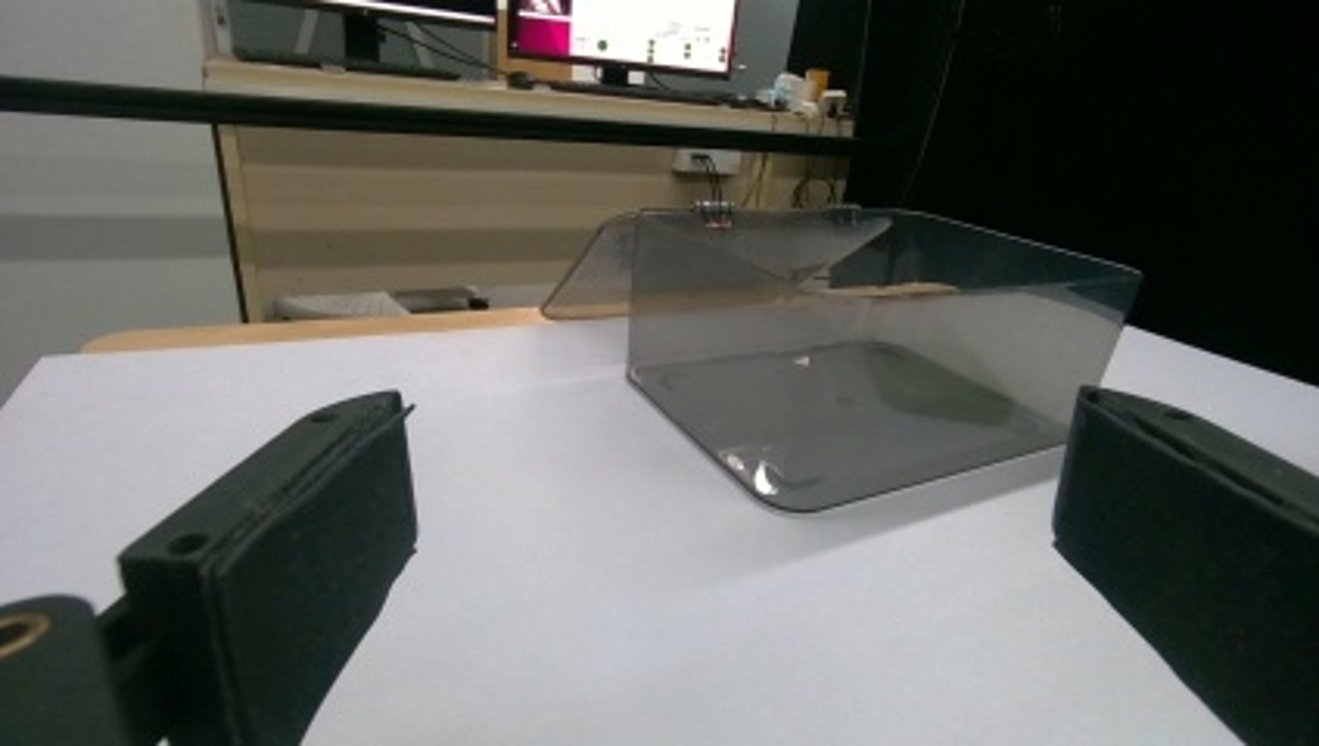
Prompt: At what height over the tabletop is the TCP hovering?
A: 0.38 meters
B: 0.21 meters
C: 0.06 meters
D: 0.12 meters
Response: D

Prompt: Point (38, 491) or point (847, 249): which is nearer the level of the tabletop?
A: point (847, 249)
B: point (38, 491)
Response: B

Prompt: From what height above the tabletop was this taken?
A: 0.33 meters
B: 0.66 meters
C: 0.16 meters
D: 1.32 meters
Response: C

